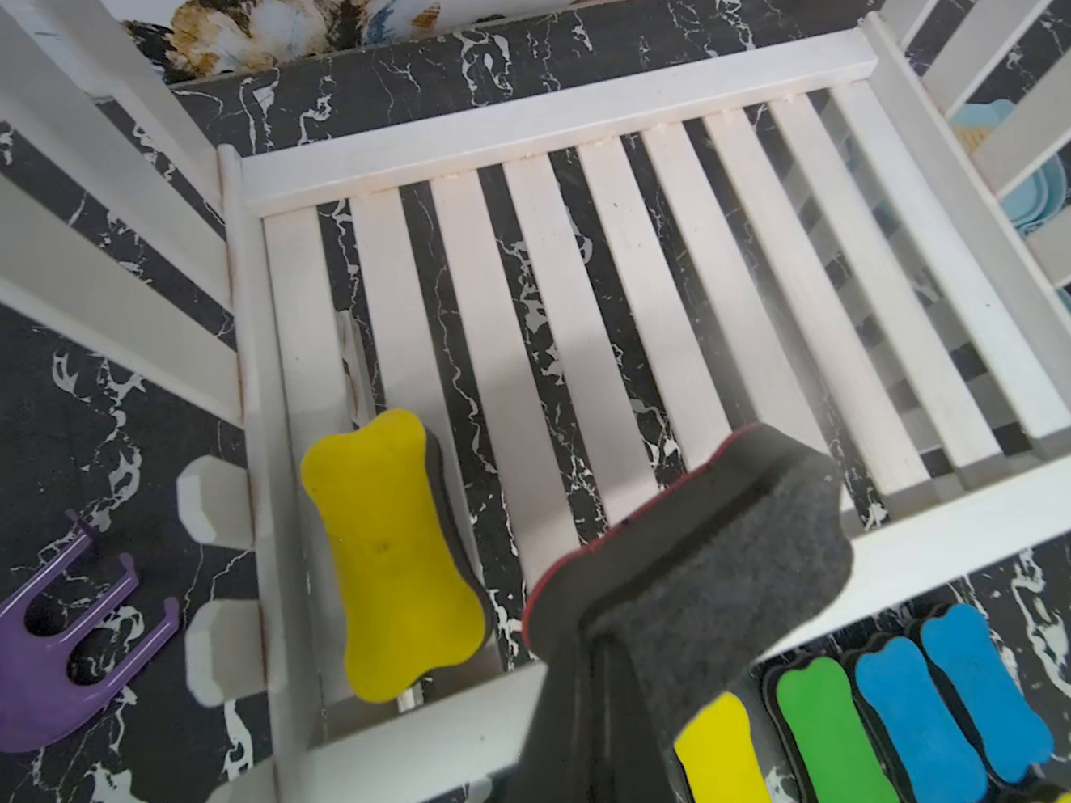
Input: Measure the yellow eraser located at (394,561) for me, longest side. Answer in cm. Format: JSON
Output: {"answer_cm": 6.6}
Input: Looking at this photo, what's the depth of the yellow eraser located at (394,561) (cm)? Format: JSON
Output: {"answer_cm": 14.9}
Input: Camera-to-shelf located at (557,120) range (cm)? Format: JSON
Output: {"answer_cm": 21.7}
